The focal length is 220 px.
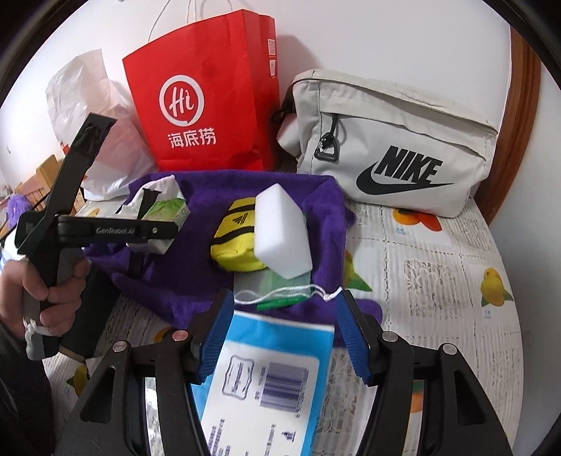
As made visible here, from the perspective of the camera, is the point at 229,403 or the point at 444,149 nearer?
the point at 229,403

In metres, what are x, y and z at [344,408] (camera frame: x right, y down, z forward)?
(0.050, 0.145, 0.137)

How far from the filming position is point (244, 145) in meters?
0.29

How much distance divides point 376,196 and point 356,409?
0.26m

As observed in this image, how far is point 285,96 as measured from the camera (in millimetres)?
295

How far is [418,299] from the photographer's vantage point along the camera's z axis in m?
0.20

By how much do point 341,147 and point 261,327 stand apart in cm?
23.0

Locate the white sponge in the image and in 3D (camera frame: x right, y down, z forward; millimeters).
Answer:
[284, 235], at (-1, -2, 170)

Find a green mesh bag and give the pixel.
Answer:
(280, 284)

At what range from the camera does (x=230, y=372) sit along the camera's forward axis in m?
0.12

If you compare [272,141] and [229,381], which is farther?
[272,141]

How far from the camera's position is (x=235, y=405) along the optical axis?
100 mm

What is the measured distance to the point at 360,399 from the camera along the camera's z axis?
0.14 meters

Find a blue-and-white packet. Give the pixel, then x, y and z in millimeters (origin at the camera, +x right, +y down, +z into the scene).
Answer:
(266, 382), at (-12, 88, 111)

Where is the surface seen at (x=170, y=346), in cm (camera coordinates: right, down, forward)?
(-4.1, 3.9, 6.3)

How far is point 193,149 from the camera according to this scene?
0.31m

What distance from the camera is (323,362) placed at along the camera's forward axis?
0.12 m

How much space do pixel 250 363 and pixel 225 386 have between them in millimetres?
23

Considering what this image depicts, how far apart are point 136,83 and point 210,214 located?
0.27 metres

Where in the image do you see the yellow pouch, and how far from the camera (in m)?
(238, 241), 0.212 m

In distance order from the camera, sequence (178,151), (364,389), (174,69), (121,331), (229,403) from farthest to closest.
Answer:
(178,151)
(174,69)
(121,331)
(364,389)
(229,403)

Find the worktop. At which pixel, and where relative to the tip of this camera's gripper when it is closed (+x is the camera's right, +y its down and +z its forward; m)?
[438, 266], offset (0.194, -0.001, 0.095)
